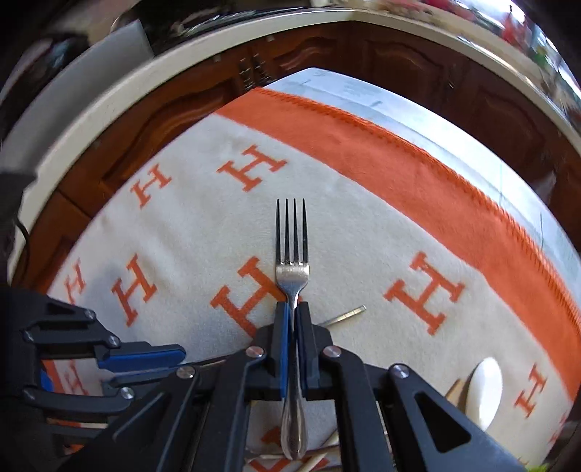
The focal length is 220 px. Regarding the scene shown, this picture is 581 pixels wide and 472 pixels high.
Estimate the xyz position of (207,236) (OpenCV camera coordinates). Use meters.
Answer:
(-0.064, -0.010, 0.161)

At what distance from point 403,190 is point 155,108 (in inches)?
13.95

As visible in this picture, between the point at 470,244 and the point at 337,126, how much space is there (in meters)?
0.168

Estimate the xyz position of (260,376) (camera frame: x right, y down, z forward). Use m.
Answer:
(-0.012, 0.047, 0.073)

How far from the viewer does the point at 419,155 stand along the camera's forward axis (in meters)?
0.175

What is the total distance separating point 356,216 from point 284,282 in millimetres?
70

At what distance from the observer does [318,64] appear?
44.0 cm

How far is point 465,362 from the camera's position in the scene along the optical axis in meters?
0.103

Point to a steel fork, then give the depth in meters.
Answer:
(292,276), 0.139 meters

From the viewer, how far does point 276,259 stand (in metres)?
0.147

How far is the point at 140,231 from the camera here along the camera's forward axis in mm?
172

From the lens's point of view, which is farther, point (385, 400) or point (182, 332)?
point (182, 332)

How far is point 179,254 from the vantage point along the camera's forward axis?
158 millimetres

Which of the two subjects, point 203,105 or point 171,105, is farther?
point 203,105

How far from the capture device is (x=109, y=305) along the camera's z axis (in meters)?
0.145

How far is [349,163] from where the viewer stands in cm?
17.6

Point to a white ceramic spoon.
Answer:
[485, 389]

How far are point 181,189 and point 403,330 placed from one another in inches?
8.42

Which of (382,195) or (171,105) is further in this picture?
(171,105)
